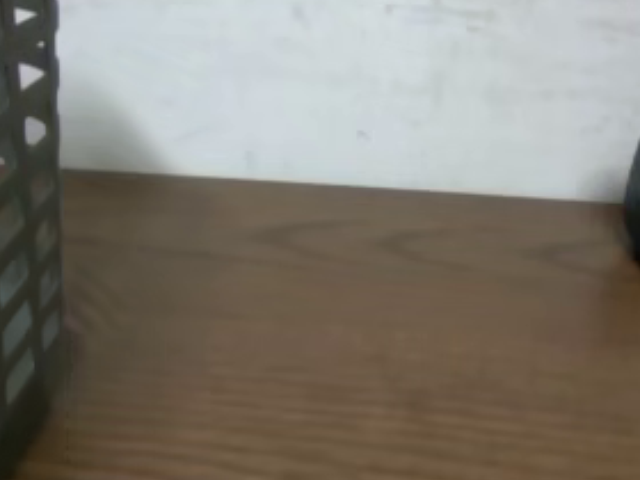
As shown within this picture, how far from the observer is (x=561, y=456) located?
34.4cm

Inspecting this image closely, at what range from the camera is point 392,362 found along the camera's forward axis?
0.41 metres

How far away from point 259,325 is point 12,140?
0.19 meters

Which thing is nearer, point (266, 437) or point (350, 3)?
point (266, 437)

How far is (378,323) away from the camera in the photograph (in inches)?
17.28

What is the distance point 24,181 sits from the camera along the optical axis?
0.28 m

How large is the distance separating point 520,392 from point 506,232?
0.19m

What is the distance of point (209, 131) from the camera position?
0.60m

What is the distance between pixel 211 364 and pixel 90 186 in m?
0.25

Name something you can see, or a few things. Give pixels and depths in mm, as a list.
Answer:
- wall (540, 10): 552 mm

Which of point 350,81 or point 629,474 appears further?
point 350,81

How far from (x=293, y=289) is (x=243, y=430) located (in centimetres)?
13.4

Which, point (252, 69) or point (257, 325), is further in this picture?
point (252, 69)

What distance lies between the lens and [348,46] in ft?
1.86

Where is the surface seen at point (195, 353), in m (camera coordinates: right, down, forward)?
(-0.067, 0.062, 0.405)

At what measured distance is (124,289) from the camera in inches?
18.10

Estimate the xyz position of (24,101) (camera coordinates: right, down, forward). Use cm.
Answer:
(-10.6, -4.9, 27.9)

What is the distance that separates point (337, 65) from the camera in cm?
57.5
